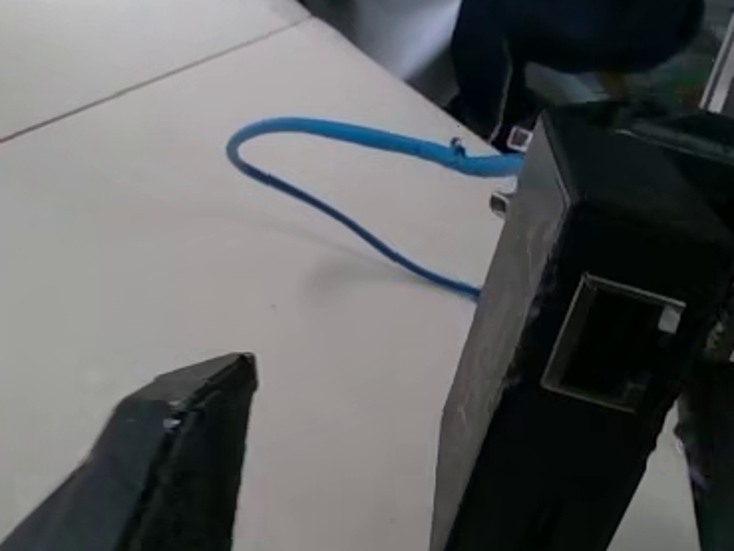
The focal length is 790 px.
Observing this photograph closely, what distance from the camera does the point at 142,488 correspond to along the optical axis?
6.8cm

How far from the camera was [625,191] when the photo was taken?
0.291ft

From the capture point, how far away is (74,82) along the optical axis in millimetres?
409

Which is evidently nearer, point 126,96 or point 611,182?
point 611,182

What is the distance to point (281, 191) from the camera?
43.1 centimetres

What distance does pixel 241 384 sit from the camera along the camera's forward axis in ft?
0.324

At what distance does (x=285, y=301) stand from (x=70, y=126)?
133 millimetres

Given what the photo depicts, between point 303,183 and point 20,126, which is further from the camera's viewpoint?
point 303,183

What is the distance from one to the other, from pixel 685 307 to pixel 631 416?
14 millimetres

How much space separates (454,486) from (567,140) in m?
0.048

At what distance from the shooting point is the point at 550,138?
10.6 centimetres

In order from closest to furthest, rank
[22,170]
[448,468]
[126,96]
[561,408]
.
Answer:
[561,408] < [448,468] < [22,170] < [126,96]

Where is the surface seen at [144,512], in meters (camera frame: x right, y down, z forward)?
(-0.019, 0.020, 0.066)

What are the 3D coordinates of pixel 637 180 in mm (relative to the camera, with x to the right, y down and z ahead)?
(33, -12, 95)

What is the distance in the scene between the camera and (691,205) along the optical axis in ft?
0.296

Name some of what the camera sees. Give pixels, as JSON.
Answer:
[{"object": "blue Ethernet cable", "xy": [380, 140]}]

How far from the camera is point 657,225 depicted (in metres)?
0.083

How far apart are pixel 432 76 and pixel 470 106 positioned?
5.3cm
